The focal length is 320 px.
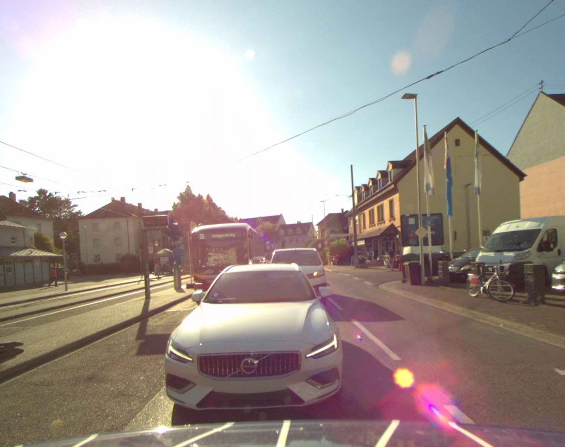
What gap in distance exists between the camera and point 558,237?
34.5ft

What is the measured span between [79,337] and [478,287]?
1076 centimetres

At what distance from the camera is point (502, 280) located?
8757 mm

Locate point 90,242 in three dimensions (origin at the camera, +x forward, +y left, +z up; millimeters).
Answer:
(59416, 35170, -3763)

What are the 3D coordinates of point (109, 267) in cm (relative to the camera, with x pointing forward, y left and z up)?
(4857, 2608, -680)

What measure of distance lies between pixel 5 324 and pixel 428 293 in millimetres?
14177

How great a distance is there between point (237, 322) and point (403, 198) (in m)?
28.1

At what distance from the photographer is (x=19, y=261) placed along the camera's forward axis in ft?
92.2

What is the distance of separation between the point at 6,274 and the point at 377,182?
3653cm

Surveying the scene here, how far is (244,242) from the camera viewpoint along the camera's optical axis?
14211 mm

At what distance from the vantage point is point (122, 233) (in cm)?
5944

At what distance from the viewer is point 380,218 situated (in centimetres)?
3541

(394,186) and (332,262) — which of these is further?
(332,262)

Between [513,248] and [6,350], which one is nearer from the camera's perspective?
[6,350]

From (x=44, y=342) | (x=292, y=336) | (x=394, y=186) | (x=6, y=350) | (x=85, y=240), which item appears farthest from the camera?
(x=85, y=240)

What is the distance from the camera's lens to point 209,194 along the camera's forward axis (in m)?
69.6

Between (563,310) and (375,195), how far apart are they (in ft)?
91.0

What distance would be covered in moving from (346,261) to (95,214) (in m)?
47.9

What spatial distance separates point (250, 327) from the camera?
3.43m

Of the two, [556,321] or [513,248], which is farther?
[513,248]

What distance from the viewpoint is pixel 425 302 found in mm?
10066

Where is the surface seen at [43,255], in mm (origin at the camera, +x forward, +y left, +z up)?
(30332, 22445, -3114)

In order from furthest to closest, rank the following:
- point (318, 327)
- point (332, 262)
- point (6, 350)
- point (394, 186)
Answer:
1. point (332, 262)
2. point (394, 186)
3. point (6, 350)
4. point (318, 327)
